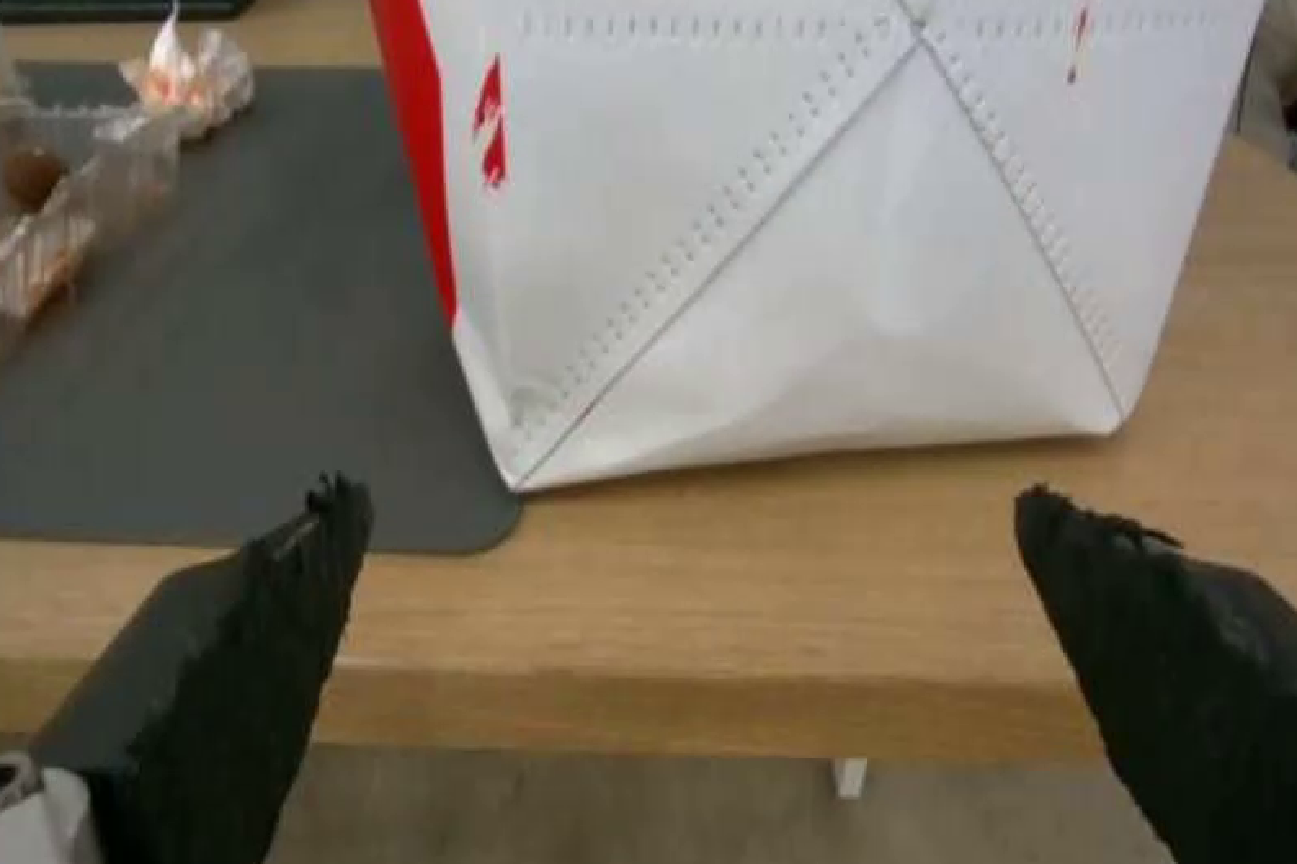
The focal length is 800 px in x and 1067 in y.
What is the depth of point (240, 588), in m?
0.095
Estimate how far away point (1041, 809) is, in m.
1.099
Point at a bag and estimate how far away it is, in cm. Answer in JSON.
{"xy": [827, 198], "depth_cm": 20.4}
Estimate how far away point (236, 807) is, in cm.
9.0
